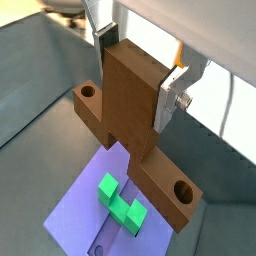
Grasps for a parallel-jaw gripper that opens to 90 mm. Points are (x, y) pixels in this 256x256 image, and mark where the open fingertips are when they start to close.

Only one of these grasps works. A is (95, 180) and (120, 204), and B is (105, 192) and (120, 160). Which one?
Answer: A

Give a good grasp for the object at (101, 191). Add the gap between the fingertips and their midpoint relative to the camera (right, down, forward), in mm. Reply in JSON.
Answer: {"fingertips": [[115, 226], [135, 194]], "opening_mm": 67, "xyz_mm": [2, 130, 329]}

